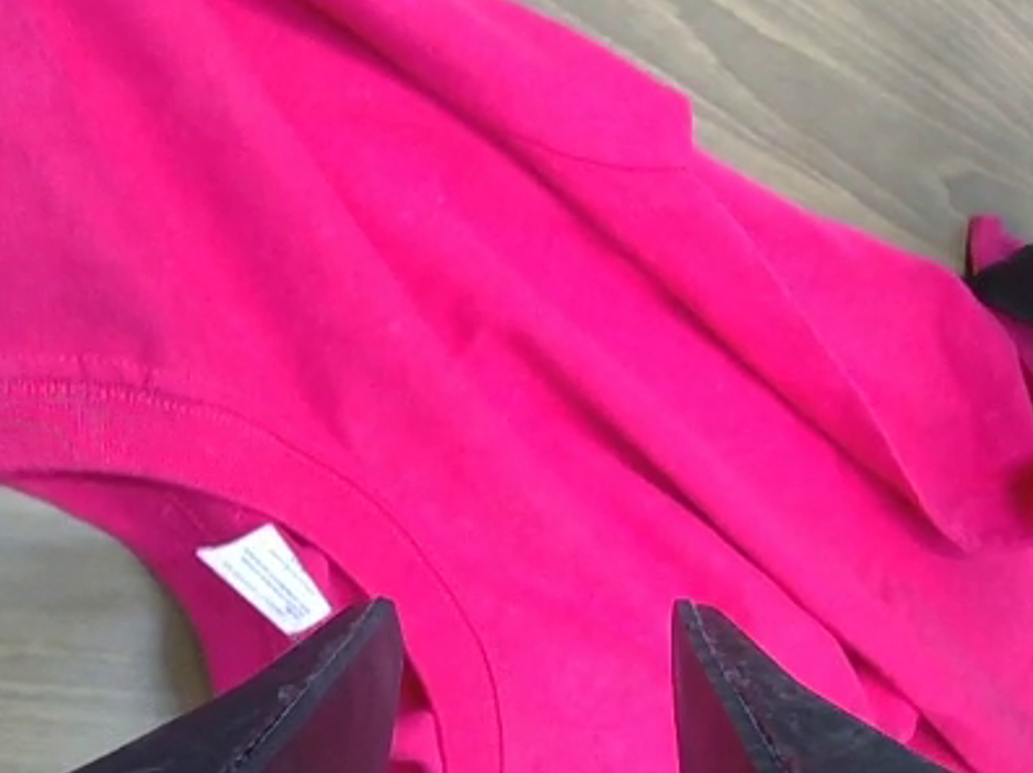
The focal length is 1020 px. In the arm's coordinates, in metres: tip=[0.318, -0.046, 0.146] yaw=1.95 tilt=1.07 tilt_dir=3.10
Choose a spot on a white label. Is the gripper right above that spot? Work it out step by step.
White label: at (258, 566)
Where the gripper would land: (300, 597)
Error right in the picture ≈ -0.009 m
Error up in the picture ≈ 0.007 m
Picture right, in the arm's axes = (cos(yaw), sin(yaw)) = (cos(1.95), sin(1.95)) = (-0.370, 0.929)
Picture up, in the arm's axes = (-sin(yaw), cos(yaw)) = (-0.929, -0.370)
Move = error right × picture right + error up × picture up = -0.009 × (-0.370, 0.929) + 0.007 × (-0.929, -0.370) = (-0.003, -0.011) m
New position = tip + move = (0.318, -0.046) + (-0.003, -0.011) = (0.315, -0.057) m
Length of the move = √((-0.003)² + (-0.011)²) = 0.011 m
Lined up (within 0.02 m)? 0.011 < 0.02, so yes
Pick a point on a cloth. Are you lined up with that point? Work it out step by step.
Cloth: at (292, 235)
Where the gripper would land: (300, 597)
Error right in the picture ≈ 0.005 m
Error up in the picture ≈ 0.086 m
Picture right, in the arm's axes = (cos(yaw), sin(yaw)) = (cos(1.95), sin(1.95)) = (-0.370, 0.929)
Picture up, in the arm's axes = (-sin(yaw), cos(yaw)) = (-0.929, -0.370)
Move = error right × picture right + error up × picture up = 0.005 × (-0.370, 0.929) + 0.086 × (-0.929, -0.370) = (-0.082, -0.027) m
New position = tip + move = (0.318, -0.046) + (-0.082, -0.027) = (0.236, -0.073) m
Length of the move = √((-0.082)² + (-0.027)²) = 0.086 m
Lined up (within 0.02 m)? 0.086 ≥ 0.02, so no
